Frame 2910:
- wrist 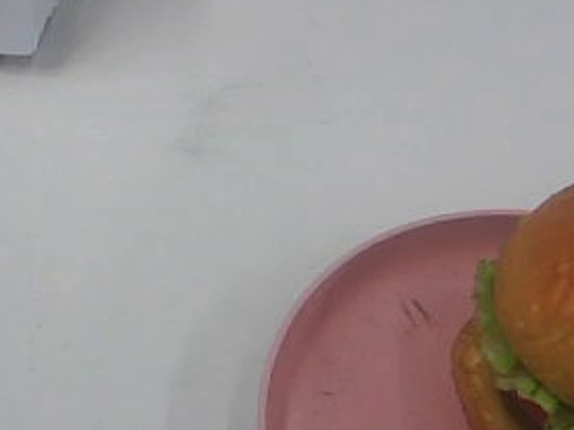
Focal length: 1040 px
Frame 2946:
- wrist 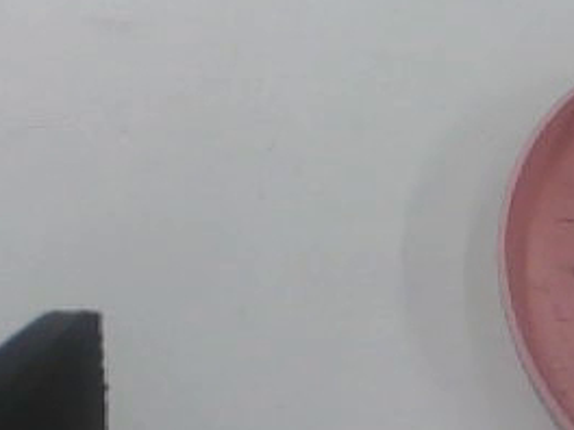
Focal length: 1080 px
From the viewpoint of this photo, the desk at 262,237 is 408 millimetres away.
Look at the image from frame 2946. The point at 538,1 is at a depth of 464 millimetres.
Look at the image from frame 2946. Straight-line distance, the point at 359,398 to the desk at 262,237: 74 millimetres.
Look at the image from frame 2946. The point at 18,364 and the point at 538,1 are 397 millimetres apart.
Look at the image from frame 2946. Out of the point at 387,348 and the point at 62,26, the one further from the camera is the point at 62,26.
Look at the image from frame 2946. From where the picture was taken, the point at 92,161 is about 435 millimetres away.
